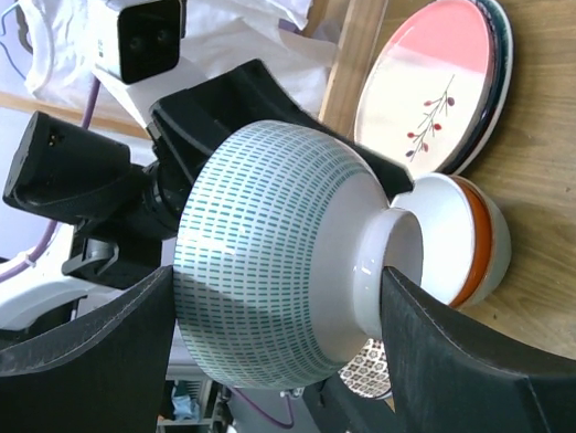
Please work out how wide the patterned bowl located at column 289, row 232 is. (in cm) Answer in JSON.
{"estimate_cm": 8.9}

